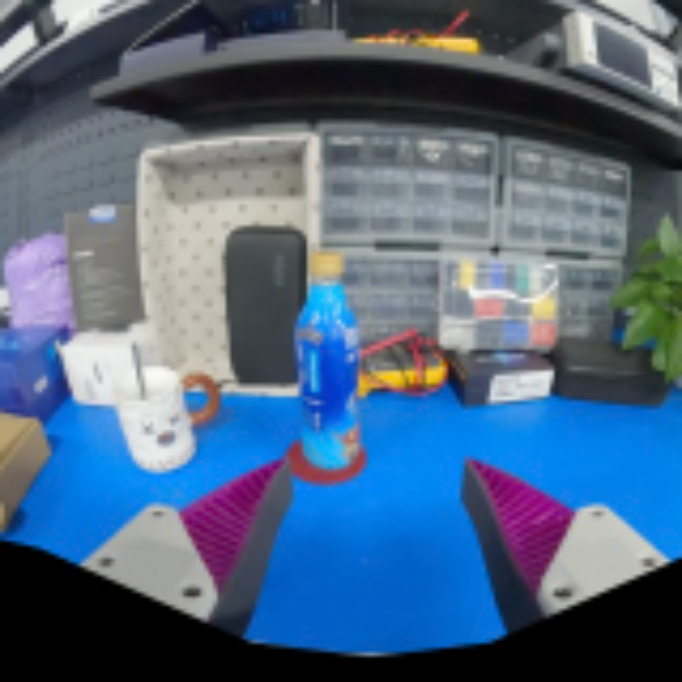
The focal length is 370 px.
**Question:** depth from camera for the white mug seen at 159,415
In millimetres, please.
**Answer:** 338 mm

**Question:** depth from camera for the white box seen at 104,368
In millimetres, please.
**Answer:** 454 mm

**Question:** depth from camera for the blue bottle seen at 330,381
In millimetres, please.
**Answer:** 344 mm

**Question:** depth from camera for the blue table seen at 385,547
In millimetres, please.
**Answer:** 287 mm

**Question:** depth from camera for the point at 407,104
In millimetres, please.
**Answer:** 557 mm

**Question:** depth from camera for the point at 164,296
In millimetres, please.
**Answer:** 519 mm

